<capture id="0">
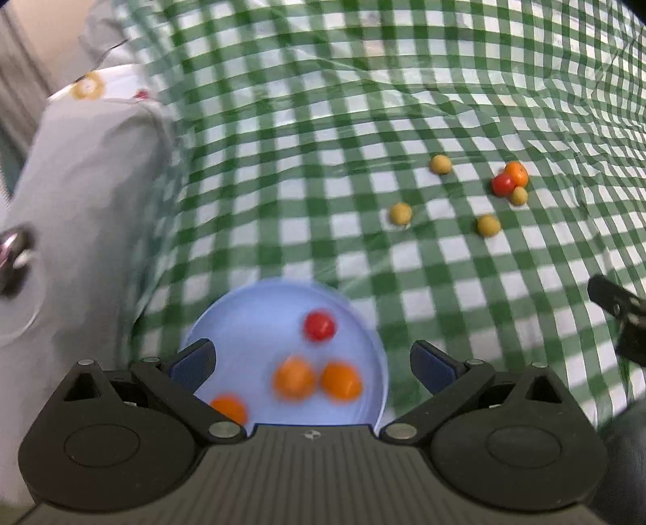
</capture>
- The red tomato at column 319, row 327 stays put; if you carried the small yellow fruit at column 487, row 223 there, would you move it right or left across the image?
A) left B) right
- A)
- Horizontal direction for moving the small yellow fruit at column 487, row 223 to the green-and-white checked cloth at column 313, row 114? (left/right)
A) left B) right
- A)
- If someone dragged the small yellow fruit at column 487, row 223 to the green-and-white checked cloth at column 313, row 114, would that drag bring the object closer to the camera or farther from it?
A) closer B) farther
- B)
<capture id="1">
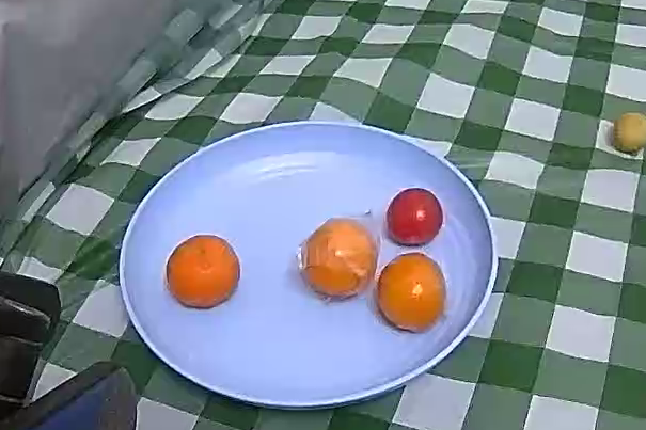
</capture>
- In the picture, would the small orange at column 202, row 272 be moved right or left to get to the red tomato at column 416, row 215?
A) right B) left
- A)
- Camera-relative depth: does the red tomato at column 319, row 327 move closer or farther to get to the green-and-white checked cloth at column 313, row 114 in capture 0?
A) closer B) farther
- B)
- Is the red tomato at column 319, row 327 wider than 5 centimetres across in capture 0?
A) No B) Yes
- A)
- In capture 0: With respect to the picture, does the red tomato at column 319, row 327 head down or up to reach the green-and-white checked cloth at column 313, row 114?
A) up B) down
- A)
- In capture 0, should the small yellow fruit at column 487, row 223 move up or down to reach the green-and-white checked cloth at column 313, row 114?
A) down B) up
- B)
